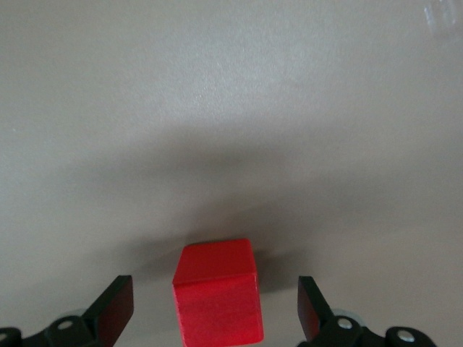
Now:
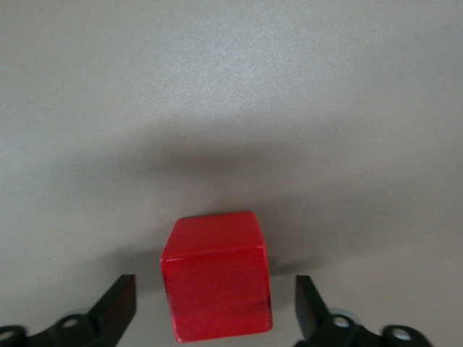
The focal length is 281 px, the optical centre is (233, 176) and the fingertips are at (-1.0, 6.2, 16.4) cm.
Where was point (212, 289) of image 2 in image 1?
[214, 309]
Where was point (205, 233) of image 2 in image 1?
[207, 261]
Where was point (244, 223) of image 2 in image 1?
[240, 252]
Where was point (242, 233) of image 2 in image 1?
[239, 262]
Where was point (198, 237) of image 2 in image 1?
[202, 264]
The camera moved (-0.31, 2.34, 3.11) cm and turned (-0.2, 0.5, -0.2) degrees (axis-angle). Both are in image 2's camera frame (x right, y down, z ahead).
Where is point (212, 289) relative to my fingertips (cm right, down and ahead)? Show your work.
Match in image 1: (214, 309)
Lens distortion: small
Corrected for the turn = (214, 309) rotated by (0.2, -0.5, 0.2) degrees = (211, 308)
Shift in y = 308 - 289 = 19 px
Pixels from centre = 308 - 176 = 132 px
Depth = (focal length · move down - pixels from centre · move ahead) / shift = (281 · 2.34 - 132 · 3.11) / 19 = (657.54 - 410.52) / 19 = 247.02 / 19 = 13.0 cm
Right of the camera = (x - centre x) · depth / focal length = (212 - 233) · 13.0 / 281 = -1.0 cm
Down from the camera = (y - centre y) · depth / focal length = (289 - 176) · 13.0 / 281 = 5.2 cm
Offset = (right, down, depth) - fingertips = (-1.0, 5.2, 13.0) - (-1.0, 6.2, 16.4) = (0.0, -1.0, -3.4) cm
Between the fingers? maybe
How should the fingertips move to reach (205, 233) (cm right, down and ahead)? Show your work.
Match in image 1: (207, 261)
Lens distortion: small
Corrected for the turn = (207, 261) rotated by (0.2, -0.5, 0.2) degrees = (204, 260)
Shift in y = 260 - 233 = 27 px
Pixels from centre = 260 - 176 = 84 px
Depth = (focal length · move down - pixels from centre · move ahead) / shift = (281 · 2.34 - 84 · 3.11) / 27 = (657.54 - 261.24) / 27 = 396.3 / 27 = 14.7 cm
Right of the camera = (x - centre x) · depth / focal length = (205 - 233) · 14.7 / 281 = -1.5 cm
Down from the camera = (y - centre y) · depth / focal length = (233 - 176) · 14.7 / 281 = 3.0 cm
Offset = (right, down, depth) - fingertips = (-1.5, 3.0, 14.7) - (-1.0, 6.2, 16.4) = (-0.5, -3.2, -1.7) cm
Between the fingers? no
